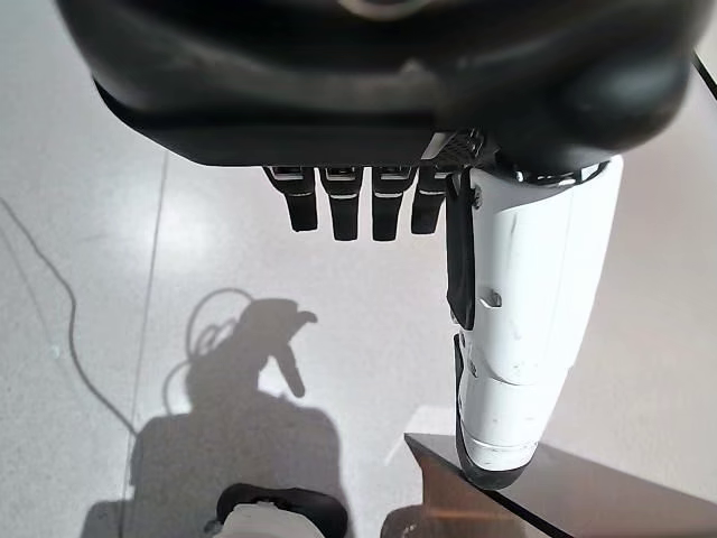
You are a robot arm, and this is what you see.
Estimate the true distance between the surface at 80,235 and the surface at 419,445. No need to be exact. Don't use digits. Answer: Sixty-one centimetres.
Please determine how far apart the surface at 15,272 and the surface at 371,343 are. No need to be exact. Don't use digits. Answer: Fifty-four centimetres.
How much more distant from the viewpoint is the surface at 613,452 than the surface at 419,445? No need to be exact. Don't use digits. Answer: Fifteen centimetres.
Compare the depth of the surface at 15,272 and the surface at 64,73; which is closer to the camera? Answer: The surface at 15,272.
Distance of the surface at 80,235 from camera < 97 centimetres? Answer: Yes.
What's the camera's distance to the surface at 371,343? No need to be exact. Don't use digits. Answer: Sixty-three centimetres.
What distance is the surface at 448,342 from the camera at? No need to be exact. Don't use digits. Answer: Sixty-seven centimetres.
